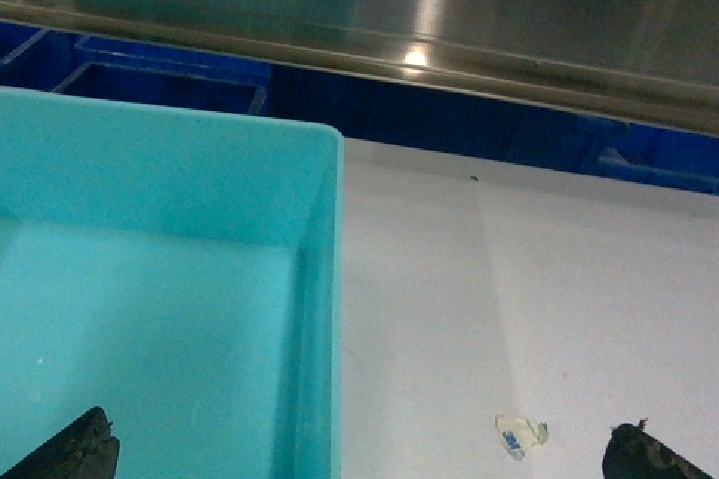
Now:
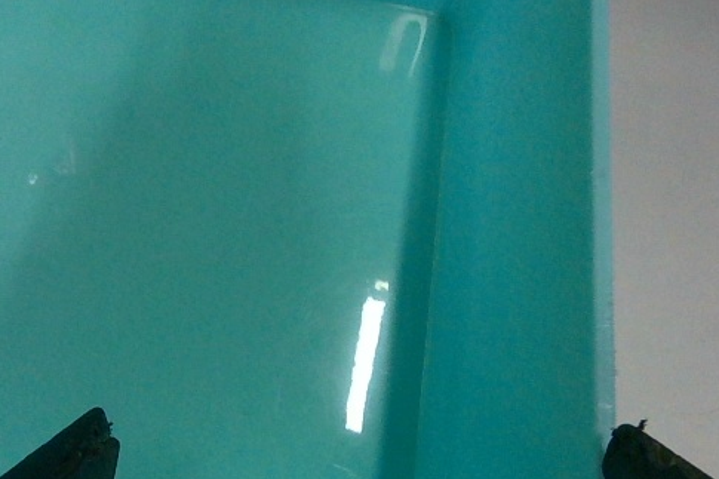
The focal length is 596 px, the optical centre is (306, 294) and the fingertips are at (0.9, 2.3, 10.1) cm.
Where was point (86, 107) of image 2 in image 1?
[79, 320]
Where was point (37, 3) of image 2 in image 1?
[47, 261]
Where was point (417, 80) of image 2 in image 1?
[286, 287]
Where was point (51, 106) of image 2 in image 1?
[54, 319]
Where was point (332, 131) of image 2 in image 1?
[236, 320]
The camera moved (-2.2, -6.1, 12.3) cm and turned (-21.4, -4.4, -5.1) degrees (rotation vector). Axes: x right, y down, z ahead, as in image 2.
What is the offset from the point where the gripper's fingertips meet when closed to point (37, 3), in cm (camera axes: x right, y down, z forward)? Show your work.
Match in image 1: (47, 261)
Lens distortion: small
With the camera's turn undone = (47, 261) rotated by (21.4, 4.4, 5.1) degrees = (91, 3)
Shift in x = 91 − 37 = 54 px
Pixels from centre = 91 − 306 = -215 px
Depth = (focal length × move right − pixels from centre × move ahead) / shift = (596 × (-2.2) − (-215) × 12.3) / 54 = (-1311.2 − (-2644.5)) / 54 = 1333.3 / 54 = 24.7 cm
Right of the camera = (x − centre x) × depth / focal length = (37 − 306) × 24.7 / 596 = -11.1 cm
Down from the camera = (y − centre y) × depth / focal length = (3 − 294) × 24.7 / 596 = -12.1 cm
Offset = (right, down, depth) − fingertips = (-11.1, -12.1, 24.7) − (0.9, 2.3, 10.1) = (-12.0, -14.4, 14.6) cm
Between the fingers? no
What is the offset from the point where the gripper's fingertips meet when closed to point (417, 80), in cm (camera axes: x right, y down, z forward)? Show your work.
Match in image 1: (286, 287)
Lens distortion: small
With the camera's turn undone = (286, 287) rotated by (21.4, 4.4, 5.1) degrees = (344, 53)
Shift in x = 344 − 417 = -73 px
Pixels from centre = 344 − 306 = 38 px
Depth = (focal length × move right − pixels from centre × move ahead) / shift = (596 × (-2.2) − 38 × 12.3) / (-73) = (-1311.2 − 467.4) / (-73) = -1778.6 / (-73) = 24.4 cm
Right of the camera = (x − centre x) × depth / focal length = (417 − 306) × 24.4 / 596 = 4.5 cm
Down from the camera = (y − centre y) × depth / focal length = (80 − 294) × 24.4 / 596 = -8.8 cm
Offset = (right, down, depth) − fingertips = (4.5, -8.8, 24.4) − (0.9, 2.3, 10.1) = (3.6, -11.1, 14.3) cm
Between the fingers? no
